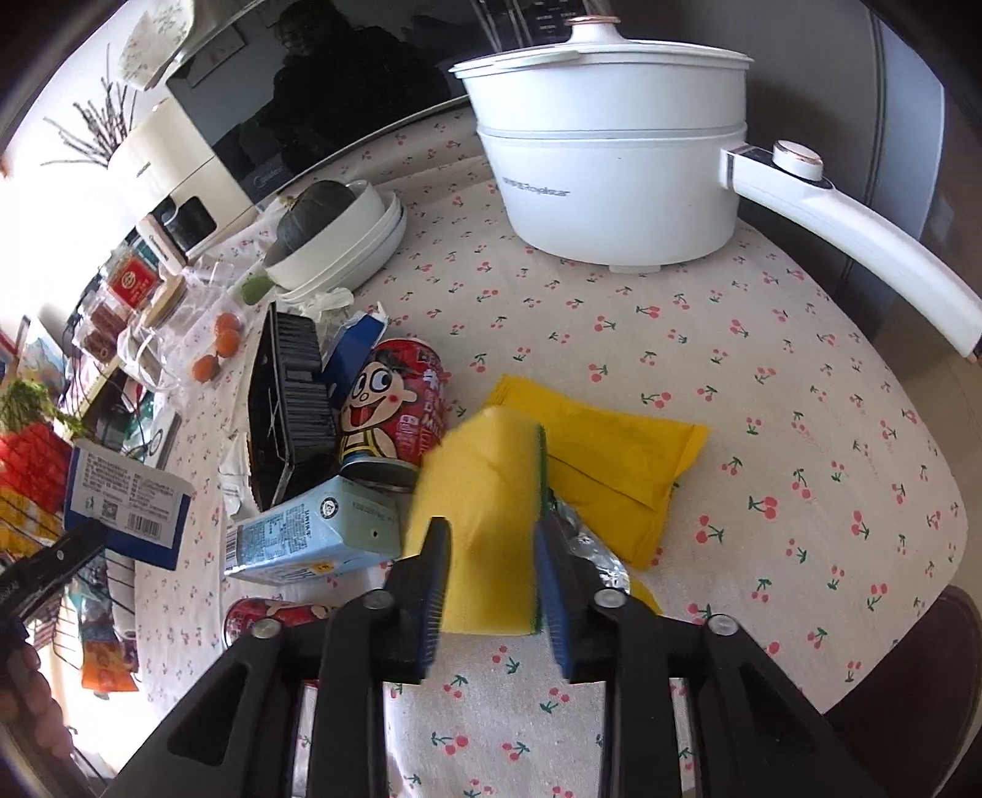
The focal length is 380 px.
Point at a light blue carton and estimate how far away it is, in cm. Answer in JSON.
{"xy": [339, 527], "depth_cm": 15.9}
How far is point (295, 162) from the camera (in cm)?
30.7
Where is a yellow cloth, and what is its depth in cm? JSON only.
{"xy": [615, 466], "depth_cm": 17.5}
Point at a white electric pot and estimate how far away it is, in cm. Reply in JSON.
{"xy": [622, 162], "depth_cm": 17.7}
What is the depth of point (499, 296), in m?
0.284
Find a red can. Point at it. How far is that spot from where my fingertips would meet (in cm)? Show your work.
Where the fingertips would meet: pixel (497, 536), depth ≈ 12.9 cm
Red can: pixel (393, 408), depth ≈ 19.1 cm
Ahead = object depth - fingertip depth = 19.1 - 12.9 = 6.2 cm
Right of the fingertips ≈ -5.3 cm
Down from the fingertips ≈ -4.9 cm
Straight-line distance = √(ahead² + right² + down²) = √(6.2² + (-5.3)² + (-4.9)²) = 9.5 cm
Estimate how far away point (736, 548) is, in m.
0.149
